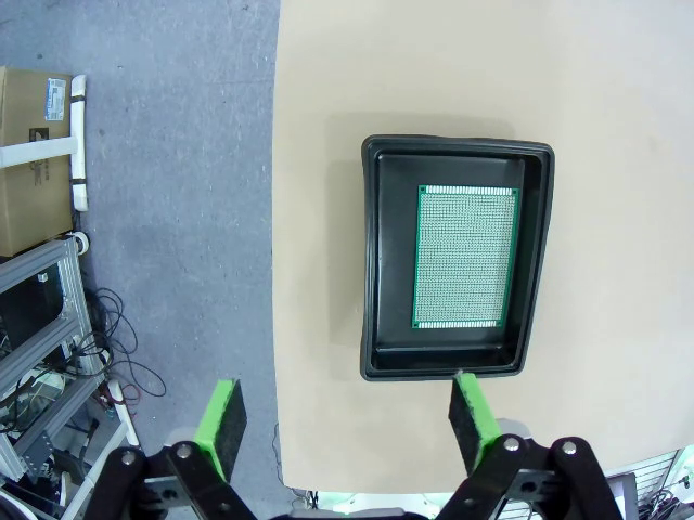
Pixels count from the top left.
1. For this image, is the camera closer to the spot at (133, 316) or not, when compared with the tray at (374, 260)?
no
2. I need to know which of the spot at (398, 235) and the spot at (93, 219) is farther from the camera.
the spot at (93, 219)
3. Need depth of the spot at (226, 87) from the camera. A rough figure will do. Say it as you would aloud.
one thousand sixty-nine millimetres
